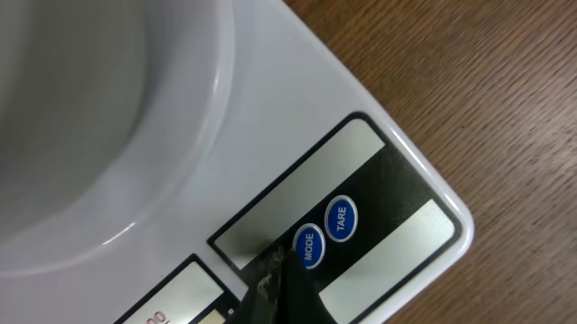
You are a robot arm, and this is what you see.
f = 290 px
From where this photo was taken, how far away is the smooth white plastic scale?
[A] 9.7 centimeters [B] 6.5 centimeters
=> A
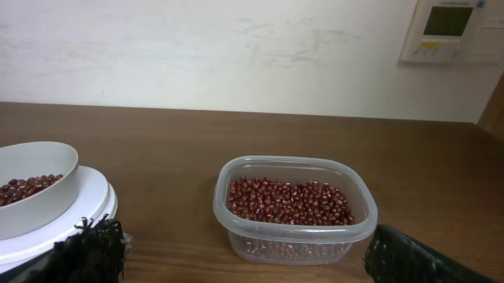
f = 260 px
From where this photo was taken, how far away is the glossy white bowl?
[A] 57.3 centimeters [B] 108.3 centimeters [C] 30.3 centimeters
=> C
